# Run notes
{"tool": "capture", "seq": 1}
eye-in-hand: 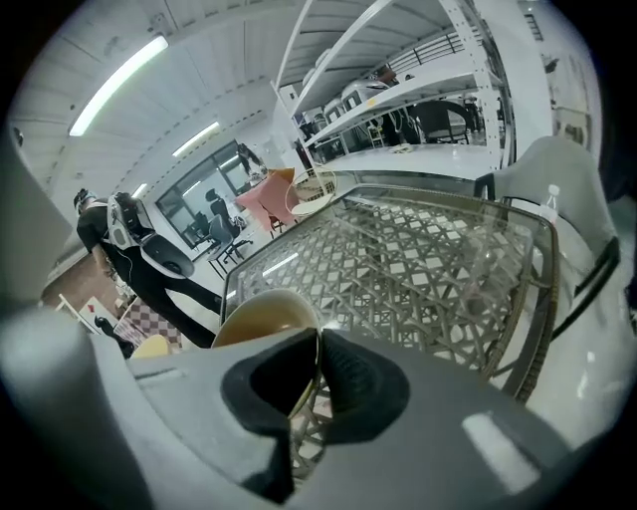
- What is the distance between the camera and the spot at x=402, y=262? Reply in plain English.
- Approximately 0.23 m.
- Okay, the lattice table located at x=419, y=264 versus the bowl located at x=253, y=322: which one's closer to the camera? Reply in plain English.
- The bowl is closest.
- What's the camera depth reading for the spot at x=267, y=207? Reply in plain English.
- Around 1.58 m.
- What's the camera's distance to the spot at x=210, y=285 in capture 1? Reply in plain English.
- About 2.20 m.
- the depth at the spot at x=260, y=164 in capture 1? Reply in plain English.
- Approximately 2.19 m.
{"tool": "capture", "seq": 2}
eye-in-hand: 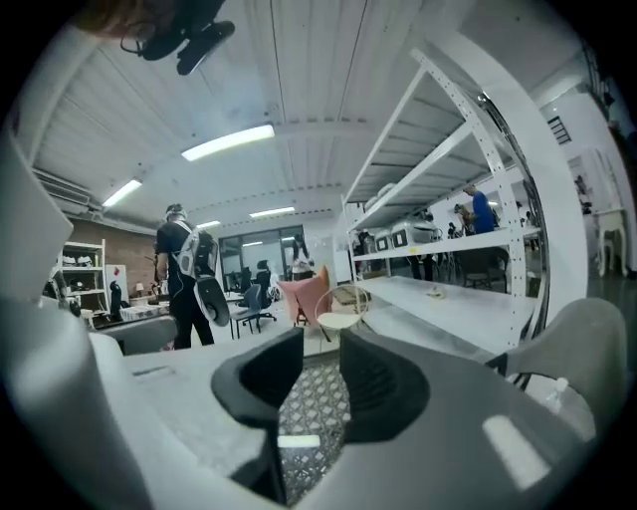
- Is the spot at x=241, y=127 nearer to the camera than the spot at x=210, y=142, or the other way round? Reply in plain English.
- Pretty sure it's the spot at x=210, y=142.
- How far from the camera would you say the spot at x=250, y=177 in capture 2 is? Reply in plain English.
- It's roughly 2.69 m from the lens.
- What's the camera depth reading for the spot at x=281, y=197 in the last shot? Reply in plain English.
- Somewhere near 3.66 m.
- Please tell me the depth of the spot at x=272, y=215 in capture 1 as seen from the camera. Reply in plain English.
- Its depth is about 1.70 m.
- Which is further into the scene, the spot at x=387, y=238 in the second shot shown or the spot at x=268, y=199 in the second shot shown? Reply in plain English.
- The spot at x=268, y=199 in the second shot shown, by depth.
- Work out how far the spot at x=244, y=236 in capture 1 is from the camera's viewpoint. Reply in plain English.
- The spot at x=244, y=236 in capture 1 sits about 3.41 m away.
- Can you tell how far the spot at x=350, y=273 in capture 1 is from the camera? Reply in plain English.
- Depth: 0.27 m.
